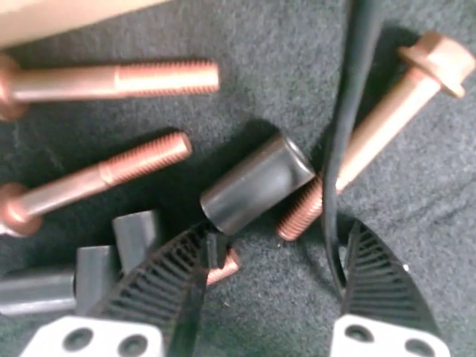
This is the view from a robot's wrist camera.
The dark sleeve sits 4 inches from the camera.
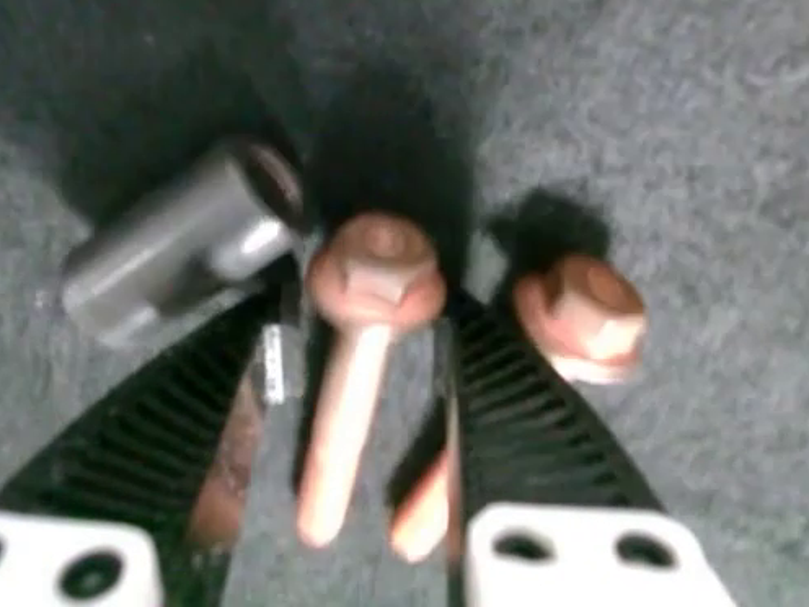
The black cloth sits 4 inches from the camera.
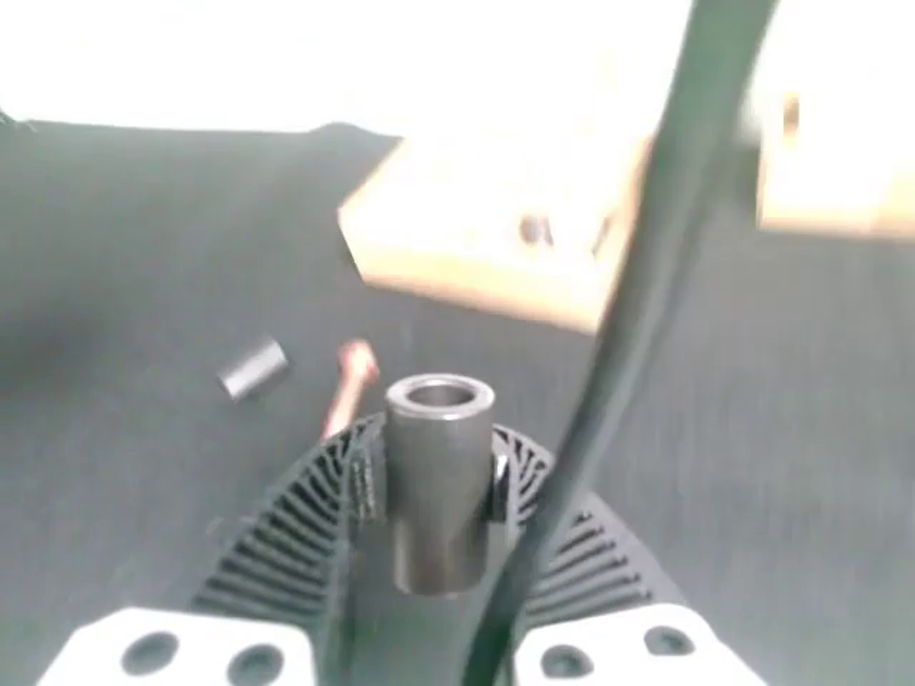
The loose sleeve at <253, 366> sits 14 inches from the camera.
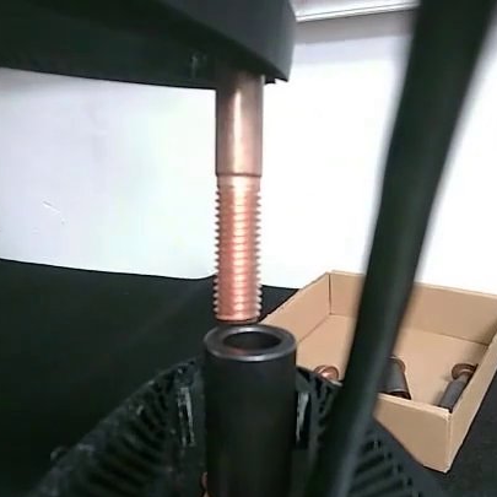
The black sleeve sits 4 inches from the camera.
